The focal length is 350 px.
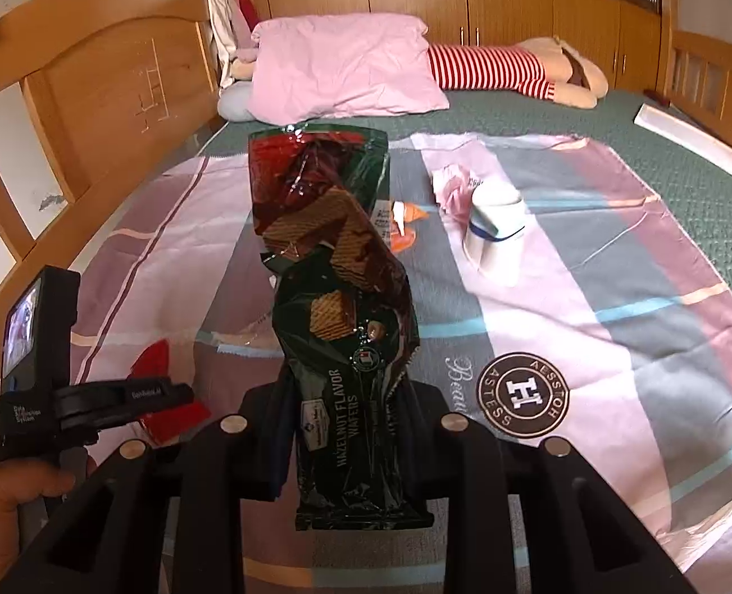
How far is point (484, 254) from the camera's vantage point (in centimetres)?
33.8

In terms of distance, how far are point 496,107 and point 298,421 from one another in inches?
35.58

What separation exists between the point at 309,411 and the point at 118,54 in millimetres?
717

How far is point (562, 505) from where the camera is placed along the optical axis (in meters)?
0.052

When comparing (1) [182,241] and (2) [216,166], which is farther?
(2) [216,166]

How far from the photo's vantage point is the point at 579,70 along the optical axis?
0.764m

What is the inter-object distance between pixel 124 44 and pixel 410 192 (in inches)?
24.52

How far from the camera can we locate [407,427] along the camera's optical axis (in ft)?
0.275

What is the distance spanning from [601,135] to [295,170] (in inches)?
34.19

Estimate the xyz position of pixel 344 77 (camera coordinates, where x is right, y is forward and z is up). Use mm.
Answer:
(-46, 698, 516)

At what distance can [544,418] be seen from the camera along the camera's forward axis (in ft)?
0.772

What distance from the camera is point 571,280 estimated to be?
12.96 inches

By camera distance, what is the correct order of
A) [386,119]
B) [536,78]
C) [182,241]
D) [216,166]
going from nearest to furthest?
[182,241] < [216,166] < [386,119] < [536,78]

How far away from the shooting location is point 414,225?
413 millimetres

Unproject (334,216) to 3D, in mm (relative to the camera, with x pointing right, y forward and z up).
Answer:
(-9, 98, 23)

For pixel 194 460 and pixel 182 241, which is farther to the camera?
pixel 182 241

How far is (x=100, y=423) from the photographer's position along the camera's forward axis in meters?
0.129

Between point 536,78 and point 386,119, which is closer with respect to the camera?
point 386,119

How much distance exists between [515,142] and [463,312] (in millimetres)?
449

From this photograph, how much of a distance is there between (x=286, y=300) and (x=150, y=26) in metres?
0.808

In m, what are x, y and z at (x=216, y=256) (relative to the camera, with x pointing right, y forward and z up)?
(-0.187, 0.402, 0.049)

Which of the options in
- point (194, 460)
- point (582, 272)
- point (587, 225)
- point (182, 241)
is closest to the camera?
point (194, 460)

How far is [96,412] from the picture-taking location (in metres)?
0.127
